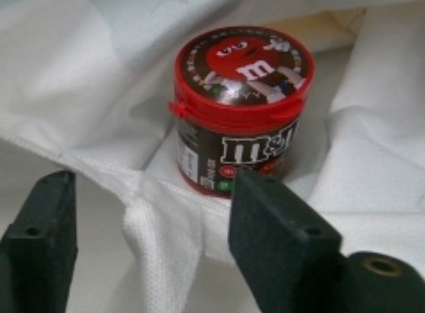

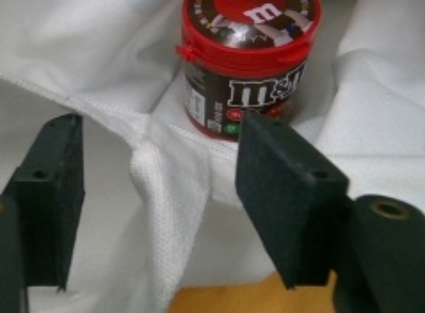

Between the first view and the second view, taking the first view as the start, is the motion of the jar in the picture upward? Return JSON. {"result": "yes"}
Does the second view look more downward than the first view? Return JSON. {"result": "yes"}
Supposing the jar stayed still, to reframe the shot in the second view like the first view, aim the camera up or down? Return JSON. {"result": "up"}
